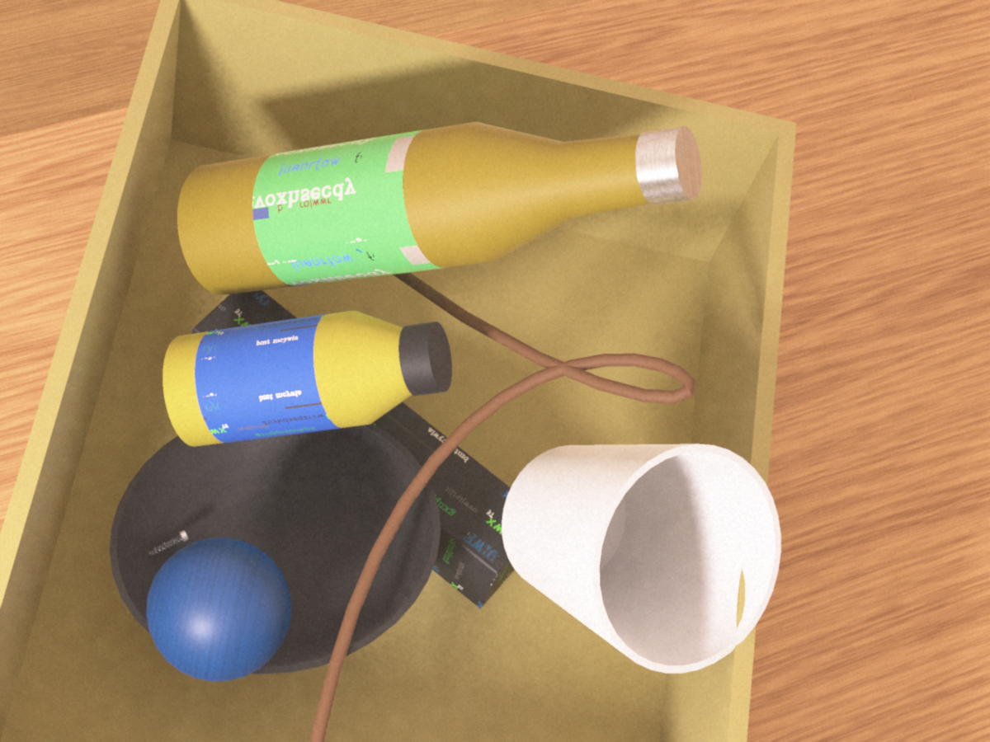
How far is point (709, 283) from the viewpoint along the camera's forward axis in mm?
996

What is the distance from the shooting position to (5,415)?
898 mm

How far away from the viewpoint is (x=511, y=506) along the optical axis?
0.82 meters

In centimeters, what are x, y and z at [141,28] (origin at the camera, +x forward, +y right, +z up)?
(210.7, -38.4, 37.3)

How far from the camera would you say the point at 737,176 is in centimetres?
94.4

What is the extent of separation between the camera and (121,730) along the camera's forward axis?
835 mm

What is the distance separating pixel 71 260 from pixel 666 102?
0.976 ft

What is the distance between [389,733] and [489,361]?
19.8cm

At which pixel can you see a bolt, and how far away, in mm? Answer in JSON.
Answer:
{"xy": [169, 543], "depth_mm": 838}

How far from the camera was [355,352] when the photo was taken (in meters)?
0.80

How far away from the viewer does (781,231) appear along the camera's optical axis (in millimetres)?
882

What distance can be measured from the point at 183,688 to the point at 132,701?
0.074 ft

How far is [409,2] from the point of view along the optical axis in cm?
219.4

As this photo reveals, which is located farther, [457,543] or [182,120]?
[182,120]

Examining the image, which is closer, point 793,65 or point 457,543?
point 457,543

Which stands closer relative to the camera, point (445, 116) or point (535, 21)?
point (445, 116)

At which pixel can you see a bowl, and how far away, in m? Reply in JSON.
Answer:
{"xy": [294, 521], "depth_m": 0.865}

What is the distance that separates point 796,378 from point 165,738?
0.37 metres

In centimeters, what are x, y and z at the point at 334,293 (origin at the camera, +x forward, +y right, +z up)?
(95.9, -7.9, 3.9)
